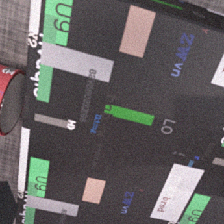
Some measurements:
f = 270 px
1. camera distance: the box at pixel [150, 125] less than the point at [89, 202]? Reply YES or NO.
YES
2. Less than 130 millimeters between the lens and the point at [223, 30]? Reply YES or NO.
YES
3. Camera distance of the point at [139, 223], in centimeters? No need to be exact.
13 centimeters
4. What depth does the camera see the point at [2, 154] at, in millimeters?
179 millimeters
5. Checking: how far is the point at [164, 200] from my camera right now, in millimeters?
120 millimeters
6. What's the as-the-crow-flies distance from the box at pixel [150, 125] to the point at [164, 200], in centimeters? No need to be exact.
4 centimeters
